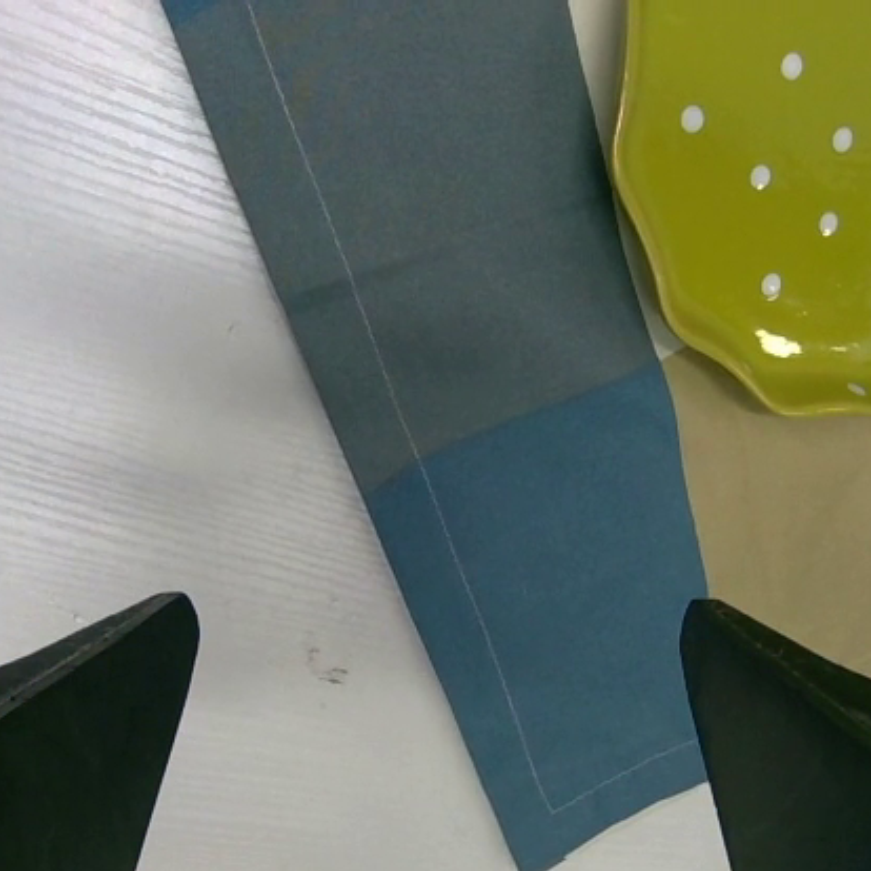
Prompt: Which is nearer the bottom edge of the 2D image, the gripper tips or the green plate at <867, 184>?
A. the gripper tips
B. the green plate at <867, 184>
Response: A.

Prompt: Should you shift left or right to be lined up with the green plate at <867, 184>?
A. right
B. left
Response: A.

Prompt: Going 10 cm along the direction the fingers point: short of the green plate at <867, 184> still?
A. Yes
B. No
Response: A.

